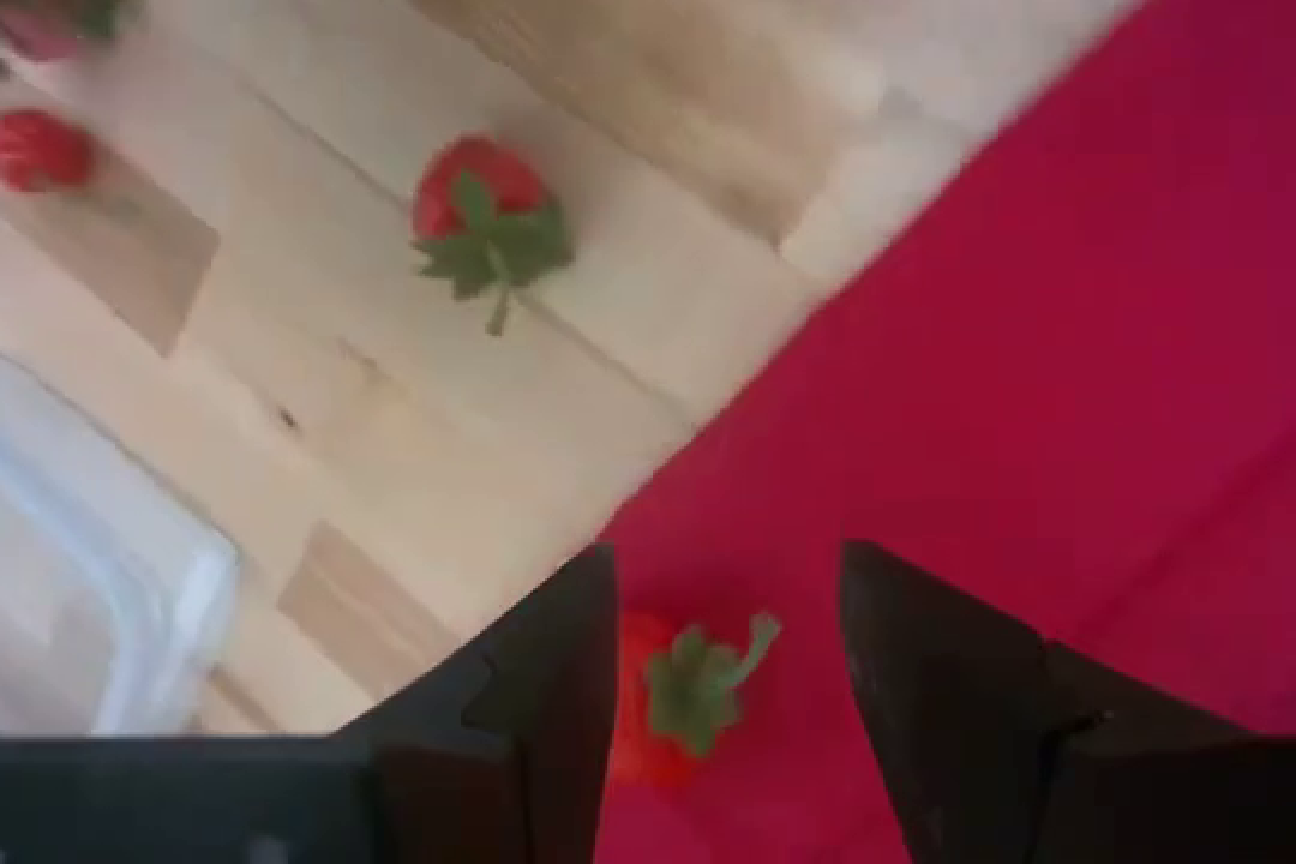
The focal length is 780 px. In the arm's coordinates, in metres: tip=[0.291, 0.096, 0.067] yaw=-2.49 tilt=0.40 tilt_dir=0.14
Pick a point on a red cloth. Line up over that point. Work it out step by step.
Red cloth: at (1093, 406)
Where the gripper would land: (815, 468)
Gap right in the image ≈ 0.056 m
Gap up in the image ≈ 0.017 m
Image right, in the arm's axes = (cos(yaw), sin(yaw)) = (cos(-2.49), sin(-2.49)) = (-0.795, -0.606)
Image up, in the arm's axes = (-sin(yaw), cos(yaw)) = (0.606, -0.795)
Move = gap right × image right + gap up × image up = 0.056 × (-0.795, -0.606) + 0.017 × (0.606, -0.795) = (-0.034, -0.047) m
Target = tip + move = (0.291, 0.096) + (-0.034, -0.047) = (0.257, 0.049) m
Distance to move = √((-0.034)² + (-0.047)²) = 0.058 m
Lined up to begin with (within 0.02 m)? 0.058 ≥ 0.02, so no
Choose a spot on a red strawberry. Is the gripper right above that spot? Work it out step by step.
Red strawberry: at (682, 670)
Where the gripper would land: (815, 468)
Gap right in the image ≈ -0.025 m
Gap up in the image ≈ -0.045 m
Image right, in the arm's axes = (cos(yaw), sin(yaw)) = (cos(-2.49), sin(-2.49)) = (-0.795, -0.606)
Image up, in the arm's axes = (-sin(yaw), cos(yaw)) = (0.606, -0.795)
Move = gap right × image right + gap up × image up = -0.025 × (-0.795, -0.606) + (-0.045) × (0.606, -0.795) = (-0.007, 0.051) m
Target = tip + move = (0.291, 0.096) + (-0.007, 0.051) = (0.284, 0.147) m
Distance to move = √((-0.007)² + 0.051²) = 0.051 m
Lined up (within 0.02 m)? 0.051 ≥ 0.02, so no
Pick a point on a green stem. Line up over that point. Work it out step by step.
Green stem: at (762, 625)
Where the gripper would land: (815, 468)
Gap right in the image ≈ -0.011 m
Gap up in the image ≈ -0.039 m
Image right, in the arm's axes = (cos(yaw), sin(yaw)) = (cos(-2.49), sin(-2.49)) = (-0.795, -0.606)
Image up, in the arm's axes = (-sin(yaw), cos(yaw)) = (0.606, -0.795)
Move = gap right × image right + gap up × image up = -0.011 × (-0.795, -0.606) + (-0.039) × (0.606, -0.795) = (-0.015, 0.038) m
Target = tip + move = (0.291, 0.096) + (-0.015, 0.038) = (0.276, 0.134) m
Distance to move = √((-0.015)² + 0.038²) = 0.041 m
Lined up to begin with (within 0.02 m)? 0.041 ≥ 0.02, so no
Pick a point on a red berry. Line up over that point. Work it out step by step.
Red berry: at (42, 159)
Where the gripper would land: (815, 468)
Gap right in the image ≈ -0.238 m
Gap up in the image ≈ 0.081 m
Image right, in the arm's axes = (cos(yaw), sin(yaw)) = (cos(-2.49), sin(-2.49)) = (-0.795, -0.606)
Image up, in the arm's axes = (-sin(yaw), cos(yaw)) = (0.606, -0.795)
Move = gap right × image right + gap up × image up = -0.238 × (-0.795, -0.606) + 0.081 × (0.606, -0.795) = (0.238, 0.080) m
Target = tip + move = (0.291, 0.096) + (0.238, 0.080) = (0.529, 0.176) m
Distance to move = √(0.238² + 0.080²) = 0.251 m
Lined up to begin with (within 0.02 m)? 0.251 ≥ 0.02, so no
